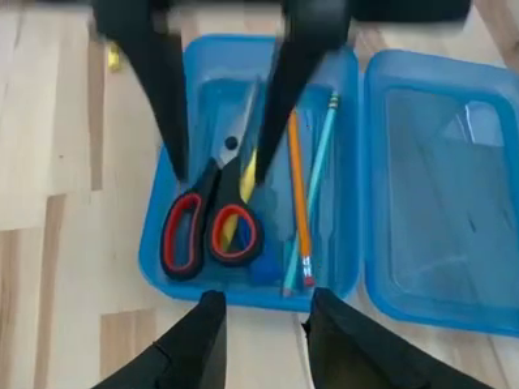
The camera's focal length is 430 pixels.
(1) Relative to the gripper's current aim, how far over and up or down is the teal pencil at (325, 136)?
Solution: right 6.6 centimetres, then up 1.3 centimetres
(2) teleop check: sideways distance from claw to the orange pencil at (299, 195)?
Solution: right 4.2 centimetres
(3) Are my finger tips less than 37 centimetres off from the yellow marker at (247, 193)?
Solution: yes
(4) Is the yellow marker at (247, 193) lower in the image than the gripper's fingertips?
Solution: no
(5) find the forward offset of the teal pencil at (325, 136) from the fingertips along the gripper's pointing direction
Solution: 24.7 centimetres
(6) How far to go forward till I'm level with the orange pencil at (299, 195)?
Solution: 20.9 centimetres
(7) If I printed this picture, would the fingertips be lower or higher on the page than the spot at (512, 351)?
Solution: higher
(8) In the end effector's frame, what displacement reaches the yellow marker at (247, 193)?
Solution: right 0.3 centimetres, then down 2.4 centimetres, then forward 21.0 centimetres
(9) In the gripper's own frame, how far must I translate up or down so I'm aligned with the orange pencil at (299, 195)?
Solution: down 2.5 centimetres
